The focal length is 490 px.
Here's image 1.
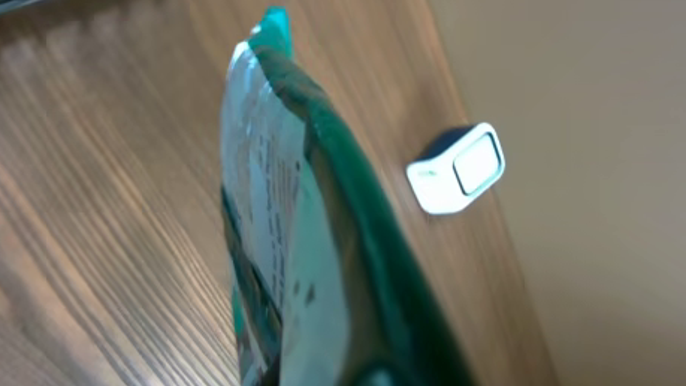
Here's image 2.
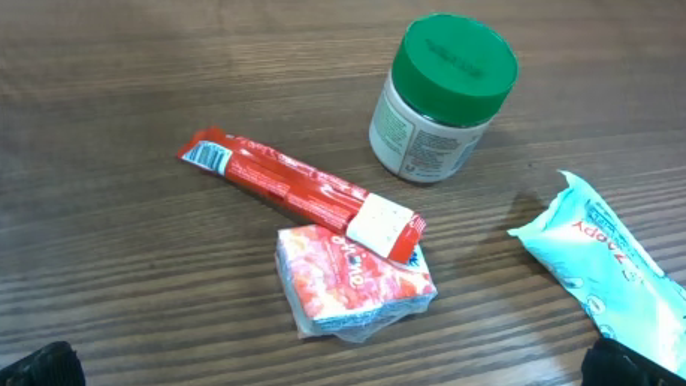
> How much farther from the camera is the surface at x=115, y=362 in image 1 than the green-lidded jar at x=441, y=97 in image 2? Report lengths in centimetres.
15
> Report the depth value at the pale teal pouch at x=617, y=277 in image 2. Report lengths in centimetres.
27
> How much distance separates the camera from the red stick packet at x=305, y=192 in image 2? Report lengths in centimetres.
26
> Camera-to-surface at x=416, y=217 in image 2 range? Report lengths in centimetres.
25
